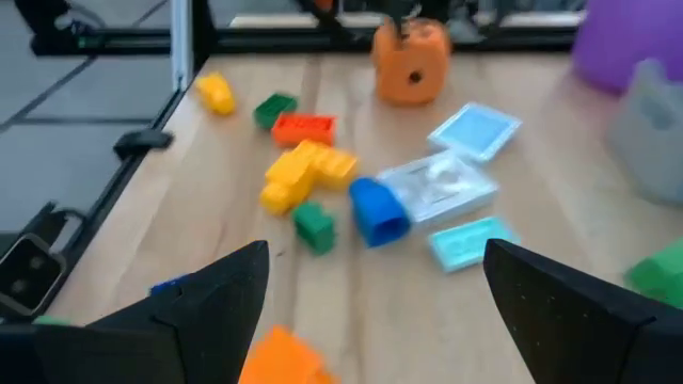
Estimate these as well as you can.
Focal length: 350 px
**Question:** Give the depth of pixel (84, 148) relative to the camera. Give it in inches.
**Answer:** 64.5 in

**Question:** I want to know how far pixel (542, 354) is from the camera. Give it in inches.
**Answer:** 3.1 in

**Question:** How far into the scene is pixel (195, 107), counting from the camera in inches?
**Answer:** 17.4 in

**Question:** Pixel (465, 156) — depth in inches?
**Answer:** 13.5 in

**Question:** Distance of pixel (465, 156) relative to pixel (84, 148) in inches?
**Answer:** 74.3 in

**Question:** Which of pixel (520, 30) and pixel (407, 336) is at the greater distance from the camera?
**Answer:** pixel (520, 30)

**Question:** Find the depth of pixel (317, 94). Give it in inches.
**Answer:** 18.3 in

